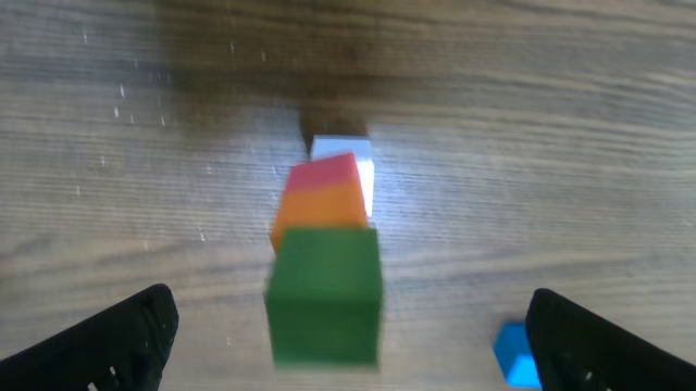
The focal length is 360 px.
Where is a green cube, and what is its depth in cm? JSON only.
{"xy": [322, 299], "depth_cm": 7.6}
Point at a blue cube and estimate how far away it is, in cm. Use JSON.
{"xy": [511, 348], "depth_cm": 21.5}
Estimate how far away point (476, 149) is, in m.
0.169
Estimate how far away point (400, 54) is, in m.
0.149
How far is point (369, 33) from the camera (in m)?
0.145
